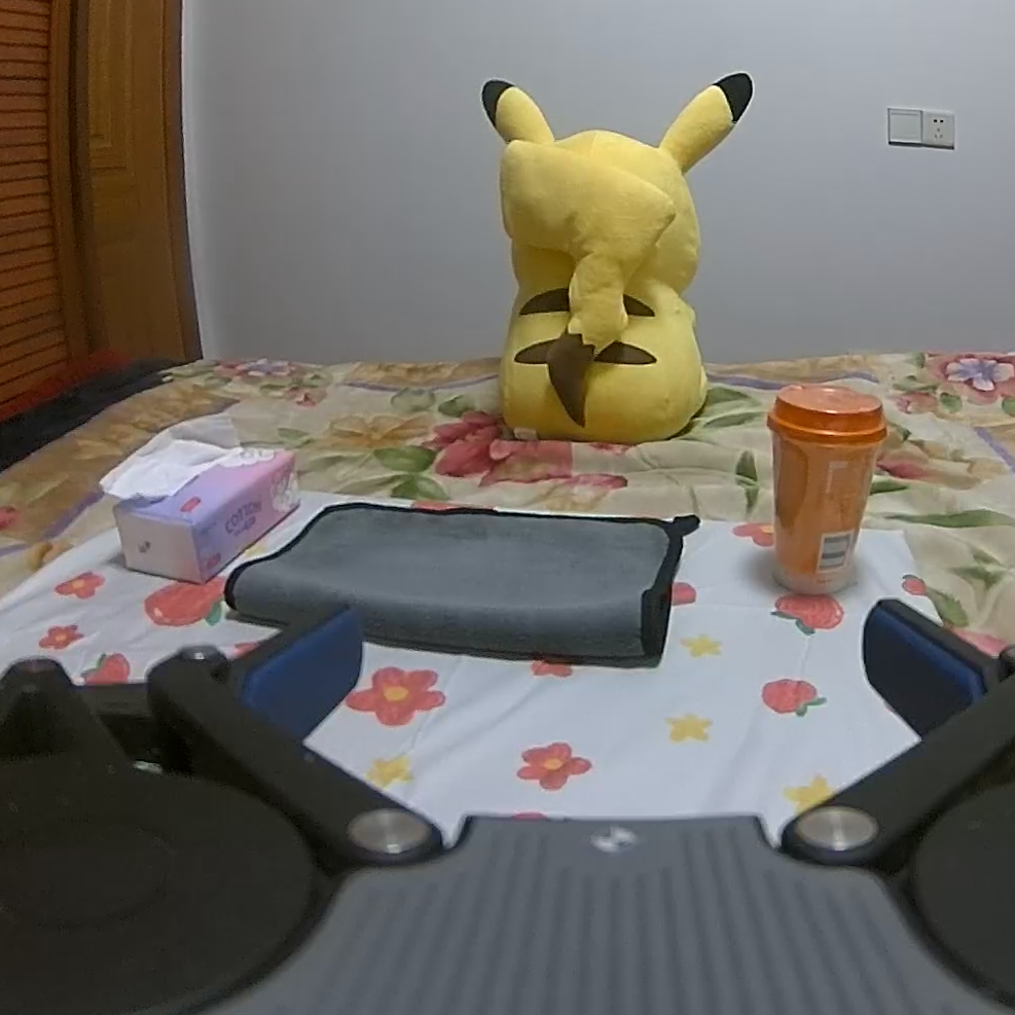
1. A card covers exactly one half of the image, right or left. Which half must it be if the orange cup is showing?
left
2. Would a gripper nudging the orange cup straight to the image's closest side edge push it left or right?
right
